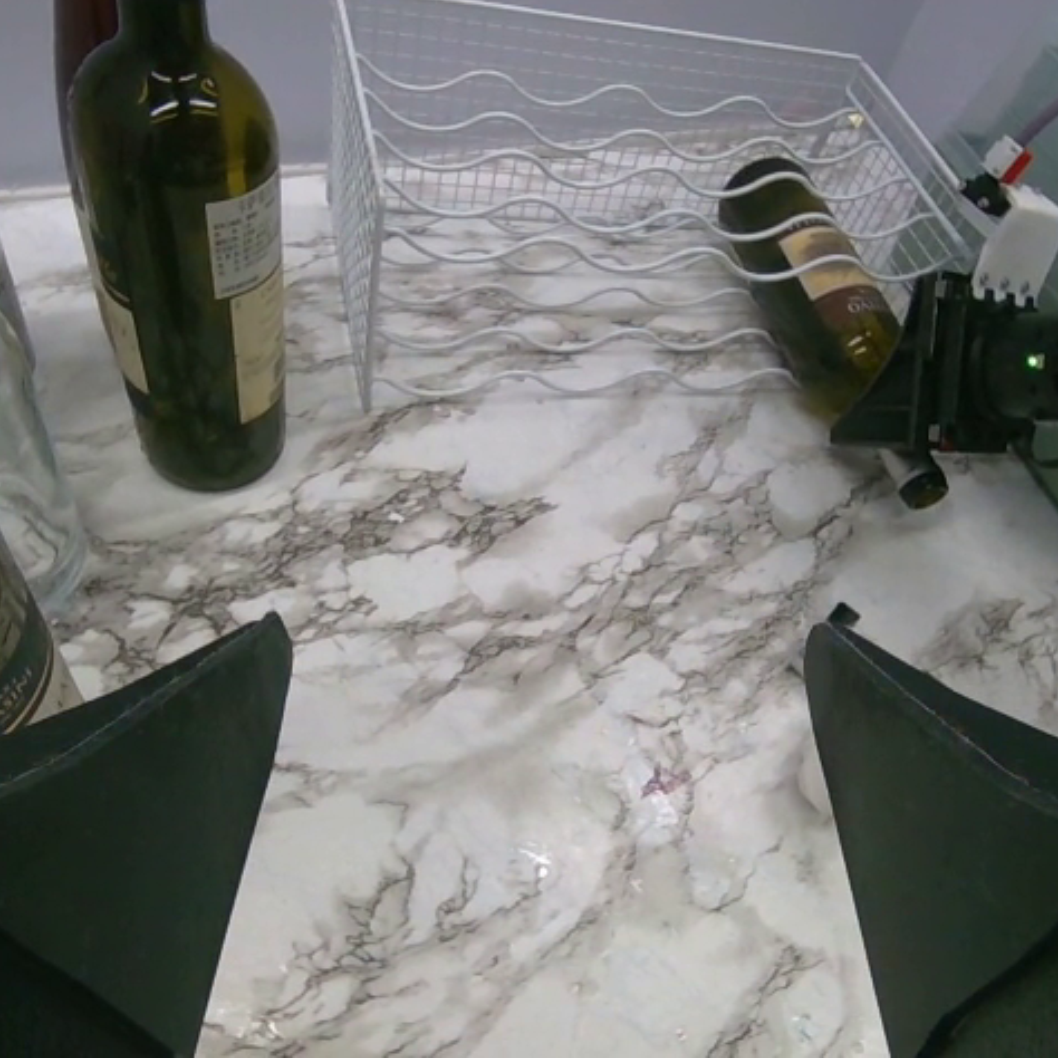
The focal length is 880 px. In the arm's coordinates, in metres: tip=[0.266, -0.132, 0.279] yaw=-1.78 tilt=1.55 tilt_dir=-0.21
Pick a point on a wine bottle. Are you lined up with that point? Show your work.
Wine bottle: pixel (172, 126)
Where the gripper would land if lowered straight down: (416, 980)
Gap right in the picture ≈ -0.133 m
Gap up in the picture ≈ 0.229 m
Picture right, in the arm's axes = (cos(yaw), sin(yaw)) = (cos(-1.78), sin(-1.78)) = (-0.208, -0.978)
Picture up, in the arm's axes = (-sin(yaw), cos(yaw)) = (0.978, -0.208)
Move = gap right * picture right + gap up * picture up = -0.133 * (-0.208, -0.978) + 0.229 * (0.978, -0.208) = (0.252, 0.082) m
Goal = tip + move = (0.266, -0.132) + (0.252, 0.082) = (0.518, -0.050) m
Distance to move = sqrt(0.252^2 + 0.082^2) = 0.265 m
Lined up (within 0.02 m)? 0.265 >= 0.02, so no
